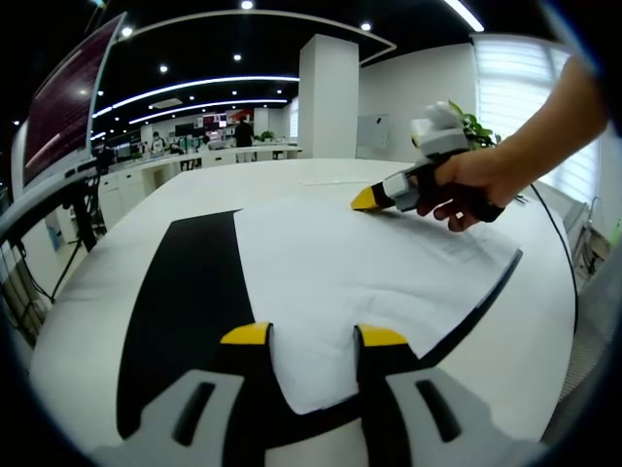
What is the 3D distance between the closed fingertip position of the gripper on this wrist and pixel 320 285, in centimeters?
4.6

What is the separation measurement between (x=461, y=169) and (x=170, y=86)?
18.309 feet

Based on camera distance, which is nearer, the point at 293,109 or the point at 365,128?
the point at 365,128

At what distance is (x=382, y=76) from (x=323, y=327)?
4128 millimetres

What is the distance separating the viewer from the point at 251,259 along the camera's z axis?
0.193 meters

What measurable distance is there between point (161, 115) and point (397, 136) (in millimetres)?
6896

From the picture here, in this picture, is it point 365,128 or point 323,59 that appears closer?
point 323,59

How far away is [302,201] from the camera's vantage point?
338mm

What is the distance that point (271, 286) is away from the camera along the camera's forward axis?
0.158 m

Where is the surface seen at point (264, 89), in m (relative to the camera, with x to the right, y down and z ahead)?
(-1.556, -4.588, 5.281)

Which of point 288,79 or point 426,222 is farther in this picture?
point 288,79

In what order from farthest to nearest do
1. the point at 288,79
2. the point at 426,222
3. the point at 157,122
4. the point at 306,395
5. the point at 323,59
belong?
the point at 157,122, the point at 288,79, the point at 323,59, the point at 426,222, the point at 306,395

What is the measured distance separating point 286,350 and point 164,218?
32.4 centimetres

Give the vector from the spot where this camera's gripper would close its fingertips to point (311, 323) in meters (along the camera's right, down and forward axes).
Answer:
(-0.005, 0.001, 0.009)

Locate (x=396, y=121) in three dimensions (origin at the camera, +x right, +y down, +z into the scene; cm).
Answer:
(135.5, -182.7, 279.4)

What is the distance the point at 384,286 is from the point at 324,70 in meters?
3.073

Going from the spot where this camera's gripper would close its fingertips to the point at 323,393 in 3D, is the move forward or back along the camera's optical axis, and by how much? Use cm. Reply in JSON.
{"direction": "back", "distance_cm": 3.5}

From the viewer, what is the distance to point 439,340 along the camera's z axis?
0.331 ft

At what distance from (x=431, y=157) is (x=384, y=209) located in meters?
0.123

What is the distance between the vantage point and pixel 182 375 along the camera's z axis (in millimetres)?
80

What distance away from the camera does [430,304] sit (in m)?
0.130

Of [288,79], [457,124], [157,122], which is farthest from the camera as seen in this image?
[157,122]

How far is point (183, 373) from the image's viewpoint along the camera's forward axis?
81mm

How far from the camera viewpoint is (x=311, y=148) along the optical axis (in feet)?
8.833

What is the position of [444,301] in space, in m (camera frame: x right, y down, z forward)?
(0.103, 0.054, 0.130)

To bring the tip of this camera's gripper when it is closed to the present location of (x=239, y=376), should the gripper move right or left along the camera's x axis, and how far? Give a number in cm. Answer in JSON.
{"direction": "left", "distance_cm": 3.2}

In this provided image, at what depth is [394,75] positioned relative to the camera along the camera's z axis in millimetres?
2530
